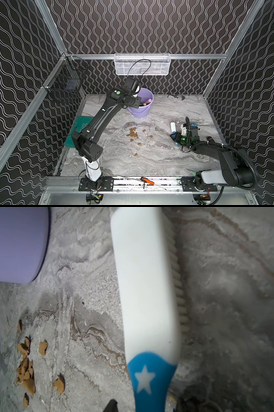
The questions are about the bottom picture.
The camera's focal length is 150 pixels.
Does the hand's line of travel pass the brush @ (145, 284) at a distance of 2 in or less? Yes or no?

no

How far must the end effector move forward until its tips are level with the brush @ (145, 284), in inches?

roughly 0.7 in

